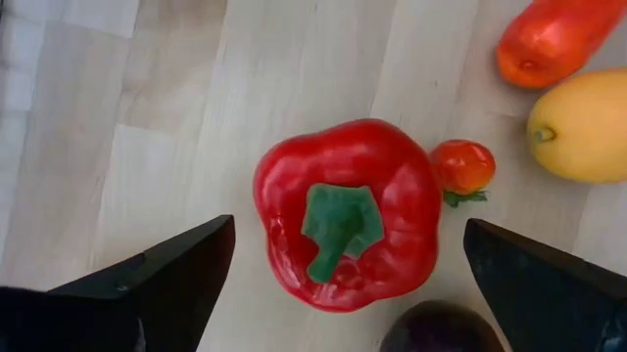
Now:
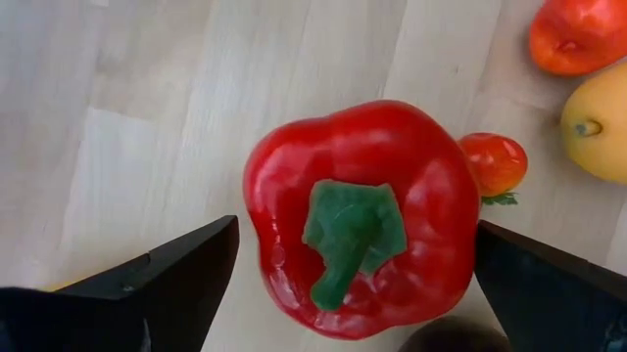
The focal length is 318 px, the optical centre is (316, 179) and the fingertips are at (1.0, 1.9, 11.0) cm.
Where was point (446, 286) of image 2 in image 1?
[416, 265]
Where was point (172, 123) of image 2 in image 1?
[189, 135]
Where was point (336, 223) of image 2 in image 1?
[327, 218]
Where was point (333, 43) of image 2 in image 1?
[327, 63]
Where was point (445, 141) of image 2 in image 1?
[414, 151]
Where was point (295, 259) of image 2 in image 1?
[296, 247]
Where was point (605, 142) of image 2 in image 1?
[560, 146]
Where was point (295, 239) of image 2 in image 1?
[296, 231]
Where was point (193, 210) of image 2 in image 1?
[209, 210]
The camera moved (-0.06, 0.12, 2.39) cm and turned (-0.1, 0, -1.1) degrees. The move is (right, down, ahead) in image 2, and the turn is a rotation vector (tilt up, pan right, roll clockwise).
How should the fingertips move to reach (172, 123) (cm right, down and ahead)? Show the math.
Same point in image 1: (189, 135)
Lens distortion: small
With the camera's turn undone = (189, 135) rotated by (0.1, 0, 1.1) degrees = (190, 132)
Disparity in x = 190 - 172 = 18 px
Pixels from centre = 190 - 316 = -126 px
Depth = (focal length * move right - pixels from centre * move ahead) / disparity = (318 * (-0.06) - (-126) * 2.39) / 18 = (-19.08 - (-301.14)) / 18 = 282.06 / 18 = 15.7 cm
Right of the camera = (x - centre x) * depth / focal length = (172 - 316) * 15.7 / 318 = -7.1 cm
Down from the camera = (y - centre y) * depth / focal length = (123 - 179) * 15.7 / 318 = -2.8 cm
From the fingertips = (right, down, depth) - fingertips = (-7.1, -2.8, 15.7) - (1.0, 1.9, 11.0) = (-8.1, -4.7, 4.7) cm
Between the fingers? no
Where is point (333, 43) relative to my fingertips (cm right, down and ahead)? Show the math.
Same point in image 1: (327, 63)
Lens distortion: small
With the camera's turn undone = (327, 63) rotated by (0.1, 0, 1.1) degrees = (329, 63)
Disparity in y = 63 - 43 = 20 px
Pixels from centre = 63 - 179 = -116 px
Depth = (focal length * move down - pixels from centre * move ahead) / disparity = (318 * 0.12 - (-116) * 2.39) / 20 = (38.16 - (-277.24)) / 20 = 315.4 / 20 = 15.8 cm
Right of the camera = (x - centre x) * depth / focal length = (333 - 316) * 15.8 / 318 = 0.8 cm
Down from the camera = (y - centre y) * depth / focal length = (43 - 179) * 15.8 / 318 = -6.8 cm
From the fingertips = (right, down, depth) - fingertips = (0.8, -6.8, 15.8) - (1.0, 1.9, 11.0) = (-0.2, -8.7, 4.8) cm
Between the fingers? no
